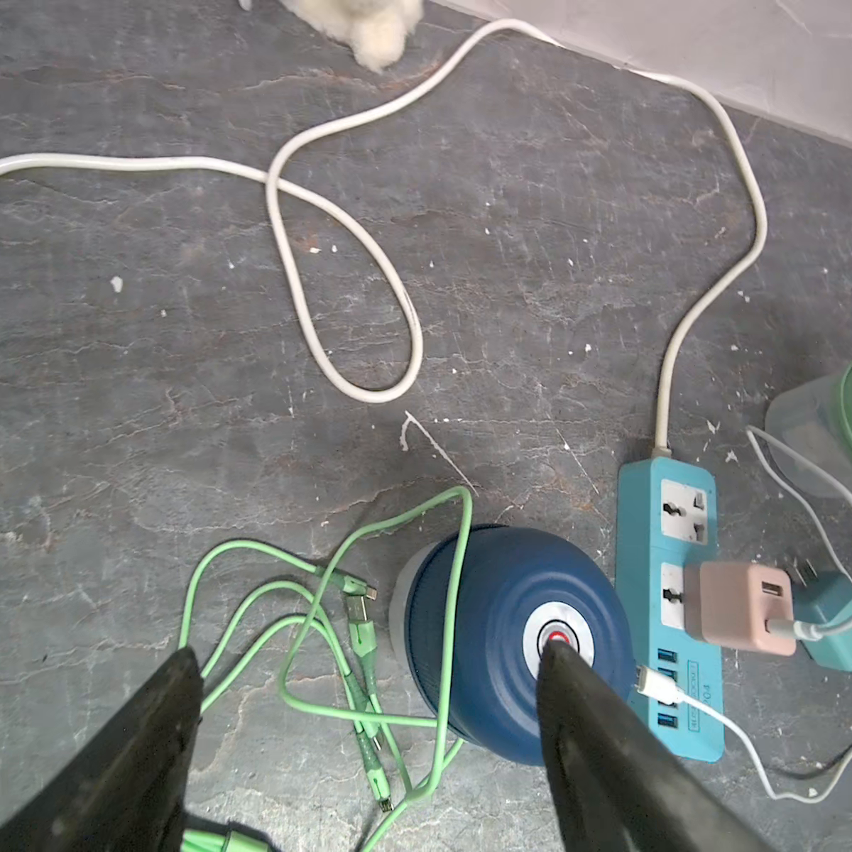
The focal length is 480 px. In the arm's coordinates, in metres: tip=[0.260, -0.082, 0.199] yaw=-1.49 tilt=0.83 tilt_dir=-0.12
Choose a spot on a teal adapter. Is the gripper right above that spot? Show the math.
Teal adapter: pixel (849, 650)
Spot straight below the gripper: (302, 619)
Error right in the image ≈ 0.342 m
Error up in the image ≈ -0.021 m
Image right, in the arm's axes = (cos(yaw), sin(yaw)) = (cos(-1.49), sin(-1.49)) = (0.081, -0.997)
Image up, in the arm's axes = (-sin(yaw), cos(yaw)) = (0.997, 0.081)
Move = error right * image right + error up * image up = 0.342 * (0.081, -0.997) + (-0.021) * (0.997, 0.081) = (0.007, -0.343) m
Target = tip + move = (0.260, -0.082) + (0.007, -0.343) = (0.267, -0.425) m
Distance to move = sqrt(0.007^2 + (-0.343)^2) = 0.343 m
Lined up (within 0.02 m)? 0.343 >= 0.02, so no
